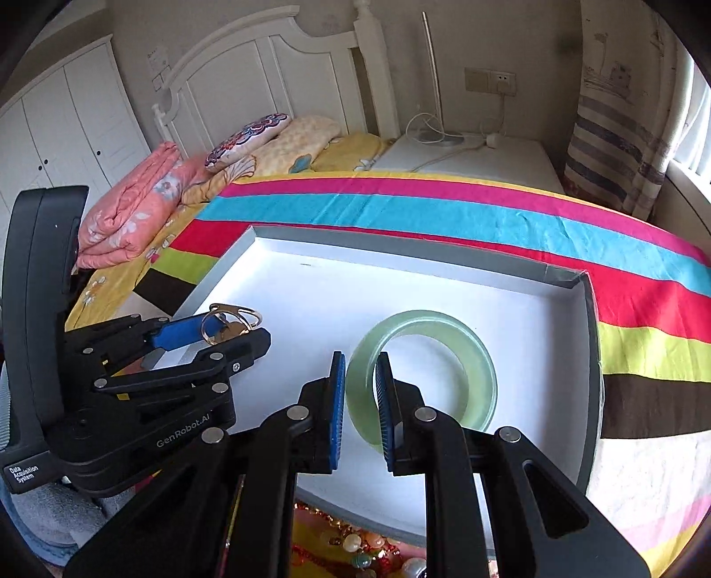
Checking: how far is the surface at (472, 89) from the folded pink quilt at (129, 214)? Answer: 129.8 cm
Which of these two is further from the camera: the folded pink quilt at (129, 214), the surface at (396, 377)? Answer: the folded pink quilt at (129, 214)
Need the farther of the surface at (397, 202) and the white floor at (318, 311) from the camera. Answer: the surface at (397, 202)
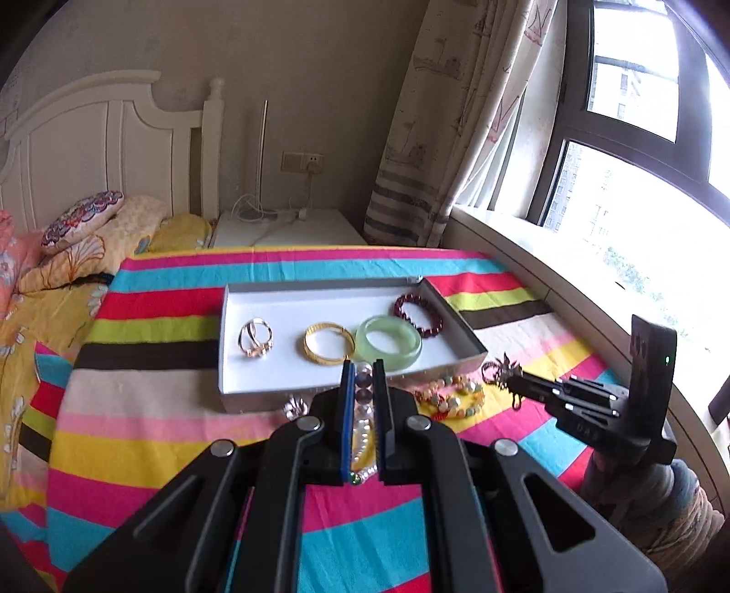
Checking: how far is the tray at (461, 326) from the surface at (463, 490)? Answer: 32.1 cm
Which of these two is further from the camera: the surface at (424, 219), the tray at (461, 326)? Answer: the surface at (424, 219)
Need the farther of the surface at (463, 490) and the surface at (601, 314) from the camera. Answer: the surface at (601, 314)
